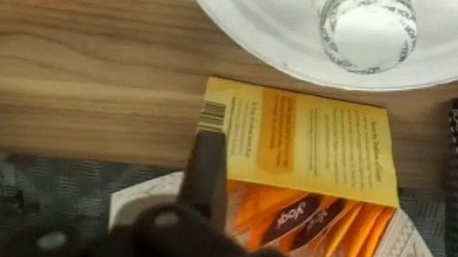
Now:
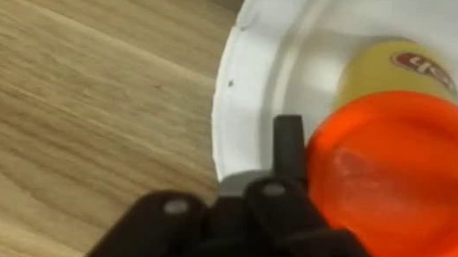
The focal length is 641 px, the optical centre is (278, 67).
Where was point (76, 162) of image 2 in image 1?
[109, 22]
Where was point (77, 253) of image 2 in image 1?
[137, 89]
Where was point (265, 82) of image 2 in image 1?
out of view
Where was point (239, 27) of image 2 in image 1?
out of view
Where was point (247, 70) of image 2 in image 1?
out of view
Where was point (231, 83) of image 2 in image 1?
out of view
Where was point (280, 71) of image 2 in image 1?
out of view
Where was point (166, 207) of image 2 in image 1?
on the gripper
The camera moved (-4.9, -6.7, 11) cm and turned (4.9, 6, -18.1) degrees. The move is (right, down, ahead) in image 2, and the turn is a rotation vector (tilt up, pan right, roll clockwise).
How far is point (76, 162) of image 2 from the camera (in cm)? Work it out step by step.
Same point in image 1: (109, 22)
Lens distortion: small
Without the rotation = (109, 22) rotated by (-4.9, -6, 18.1) degrees = (52, 13)
Disparity in y = 13 − 162 = -149 px
Pixels from centre = 13 − 67 = -54 px
Depth = (focal length × move down − pixels from centre × move ahead) / disparity = (641 × (-6.7) − (-54) × 11) / (-149) = (-4294.7 − (-594)) / (-149) = -3700.7 / (-149) = 24.8 cm
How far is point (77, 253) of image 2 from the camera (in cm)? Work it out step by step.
Same point in image 1: (137, 89)
Lens distortion: small
Without the rotation = (137, 89) rotated by (-4.9, -6, 18.1) degrees = (57, 87)
Disparity in y = 87 − 253 = -166 px
Pixels from centre = 87 − 67 = 20 px
Depth = (focal length × move down − pixels from centre × move ahead) / disparity = (641 × (-6.7) − 20 × 11) / (-166) = (-4294.7 − 220) / (-166) = -4514.7 / (-166) = 27.2 cm
